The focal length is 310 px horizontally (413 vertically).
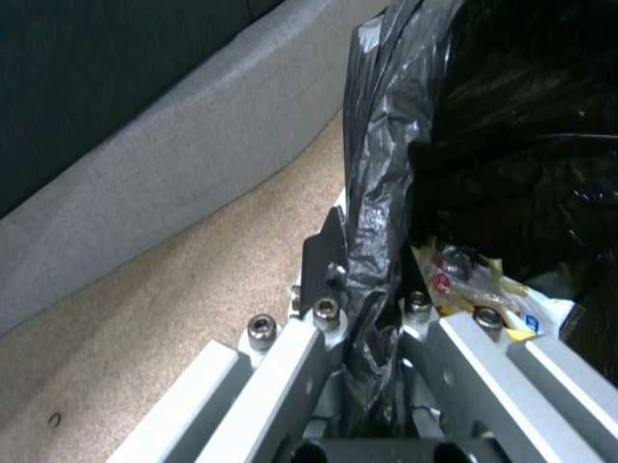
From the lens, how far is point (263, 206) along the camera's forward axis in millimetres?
529

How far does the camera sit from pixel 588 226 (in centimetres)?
21.3

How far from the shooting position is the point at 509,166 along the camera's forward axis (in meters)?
0.211

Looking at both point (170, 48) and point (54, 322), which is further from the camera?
point (54, 322)

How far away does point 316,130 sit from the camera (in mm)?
561

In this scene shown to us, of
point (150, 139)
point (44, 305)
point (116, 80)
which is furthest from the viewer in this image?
point (44, 305)

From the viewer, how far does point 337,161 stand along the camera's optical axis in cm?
54.7

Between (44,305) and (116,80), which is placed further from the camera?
(44,305)

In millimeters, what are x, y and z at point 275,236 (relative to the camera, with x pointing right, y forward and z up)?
(-51, 502, 0)

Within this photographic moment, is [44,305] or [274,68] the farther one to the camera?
[44,305]

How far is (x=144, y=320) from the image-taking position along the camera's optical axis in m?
0.475

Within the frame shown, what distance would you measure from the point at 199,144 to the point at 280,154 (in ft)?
0.476

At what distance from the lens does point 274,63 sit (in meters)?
0.417

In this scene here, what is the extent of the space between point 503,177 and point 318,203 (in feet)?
1.063

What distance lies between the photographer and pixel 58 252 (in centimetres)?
42.4

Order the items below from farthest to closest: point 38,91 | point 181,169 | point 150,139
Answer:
point 181,169
point 150,139
point 38,91

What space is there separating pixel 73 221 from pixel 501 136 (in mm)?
464

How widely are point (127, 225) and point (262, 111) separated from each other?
0.755ft

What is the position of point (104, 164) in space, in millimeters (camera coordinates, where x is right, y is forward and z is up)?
(-236, 365, 63)

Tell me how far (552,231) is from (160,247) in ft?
1.685

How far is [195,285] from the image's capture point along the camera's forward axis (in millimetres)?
487

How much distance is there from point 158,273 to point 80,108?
237 mm

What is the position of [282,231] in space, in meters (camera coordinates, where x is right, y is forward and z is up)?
(-0.040, 0.503, 0.005)
